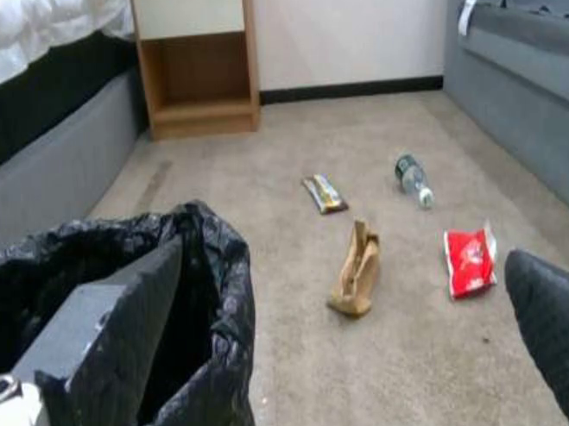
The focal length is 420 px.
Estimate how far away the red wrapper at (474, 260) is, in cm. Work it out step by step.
Physical size: about 8.9 cm
Edges: (447, 263), (495, 258)
Size in pixels = sqrt((495 - 447)^2 + (263 - 258)^2) = 48 px
Depth = focal length * physical size / size in pixels = 420 * 8.9 / 48 = 77.9 cm
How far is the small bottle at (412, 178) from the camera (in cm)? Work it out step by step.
Physical size: about 14.3 cm
Edges: (401, 156), (427, 207)
Size in pixels = sqrt((427 - 401)^2 + (207 - 156)^2) = 57 px
Depth = focal length * physical size / size in pixels = 420 * 14.3 / 57 = 105.4 cm
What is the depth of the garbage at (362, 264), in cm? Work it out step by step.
Physical size: about 15.7 cm
Edges: (346, 314), (373, 232)
Size in pixels = sqrt((373 - 346)^2 + (314 - 232)^2) = 86 px
Depth = focal length * physical size / size in pixels = 420 * 15.7 / 86 = 76.7 cm
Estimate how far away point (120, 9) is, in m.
1.308
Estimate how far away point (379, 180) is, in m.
1.199
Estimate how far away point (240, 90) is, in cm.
177.4
